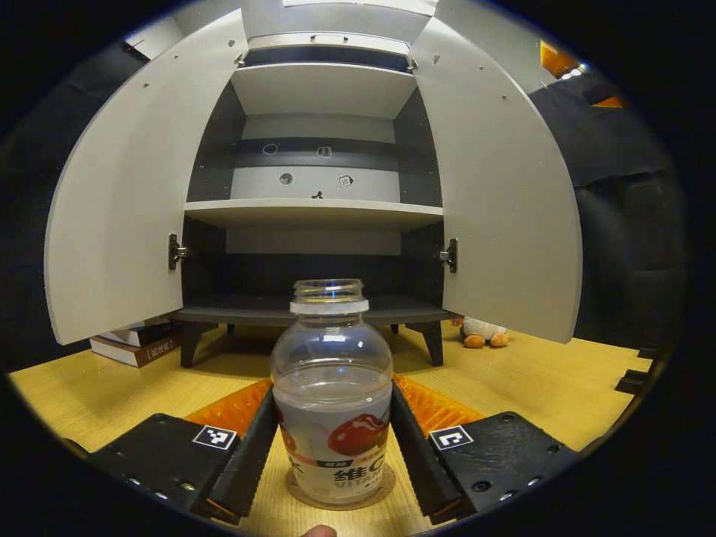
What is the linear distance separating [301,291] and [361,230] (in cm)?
47.6

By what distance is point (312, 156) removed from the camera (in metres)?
0.584

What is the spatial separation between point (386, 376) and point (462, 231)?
306 millimetres

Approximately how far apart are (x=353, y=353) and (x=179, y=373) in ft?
1.285

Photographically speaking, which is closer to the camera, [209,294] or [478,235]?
[478,235]

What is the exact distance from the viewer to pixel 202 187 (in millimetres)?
371

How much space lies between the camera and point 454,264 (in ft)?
1.184

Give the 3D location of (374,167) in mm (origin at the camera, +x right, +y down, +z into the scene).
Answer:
(53, -325, 623)

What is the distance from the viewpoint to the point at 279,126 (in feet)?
1.828

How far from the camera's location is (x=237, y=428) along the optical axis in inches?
2.82

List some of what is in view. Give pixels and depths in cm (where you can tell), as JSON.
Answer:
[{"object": "cabinet", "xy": [314, 216], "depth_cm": 41.0}, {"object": "yellow wooden table", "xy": [530, 380]}, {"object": "plush toy", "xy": [482, 332], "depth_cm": 47.5}, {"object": "bottle", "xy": [332, 395], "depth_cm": 9.0}, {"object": "round coaster", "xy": [388, 481]}]

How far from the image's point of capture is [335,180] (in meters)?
0.606

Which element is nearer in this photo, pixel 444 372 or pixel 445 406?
pixel 445 406

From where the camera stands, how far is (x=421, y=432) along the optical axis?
74mm

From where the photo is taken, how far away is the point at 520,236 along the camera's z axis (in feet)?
0.744

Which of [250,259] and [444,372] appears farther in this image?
[250,259]

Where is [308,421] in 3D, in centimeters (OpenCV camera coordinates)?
(-2.1, 7.9, 8.6)

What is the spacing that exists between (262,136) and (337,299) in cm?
68.6
